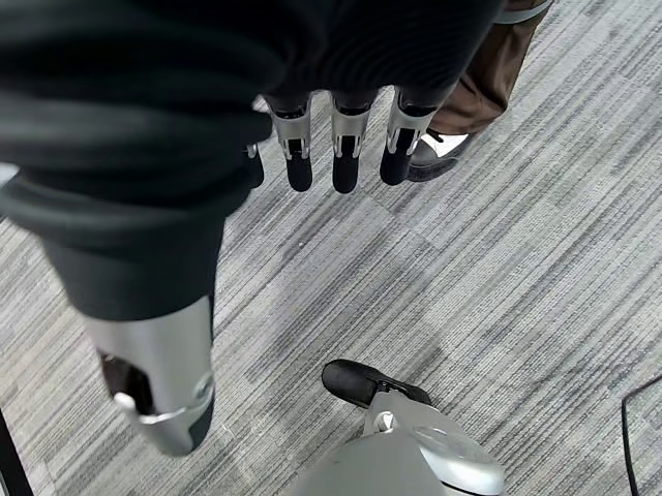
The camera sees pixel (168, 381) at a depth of 0.069m.
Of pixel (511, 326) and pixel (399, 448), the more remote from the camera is pixel (511, 326).
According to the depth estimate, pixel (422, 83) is 0.093m from the camera.
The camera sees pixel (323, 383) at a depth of 0.577m.
